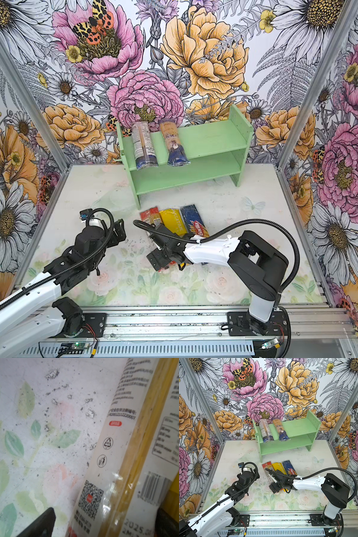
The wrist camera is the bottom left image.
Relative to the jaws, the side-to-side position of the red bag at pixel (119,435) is 14 mm to the right.
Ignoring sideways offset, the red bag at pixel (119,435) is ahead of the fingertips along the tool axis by 25 mm.
